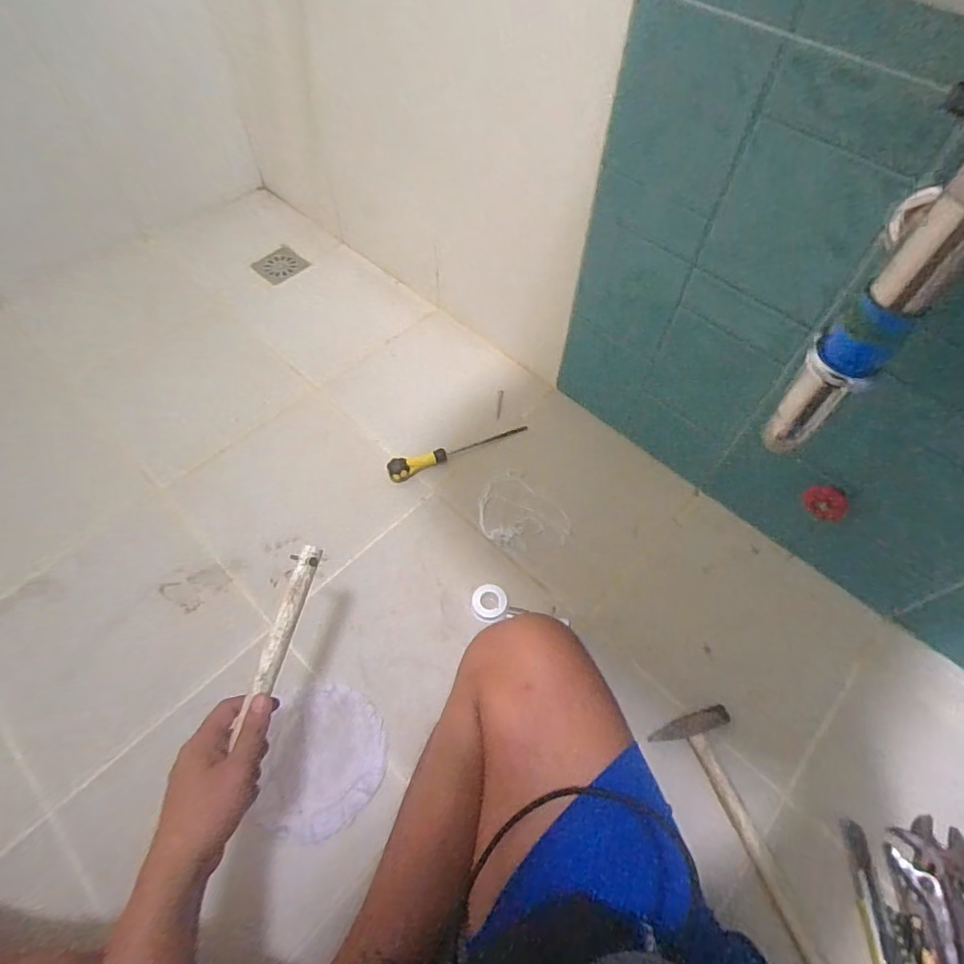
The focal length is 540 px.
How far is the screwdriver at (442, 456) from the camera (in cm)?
89.0
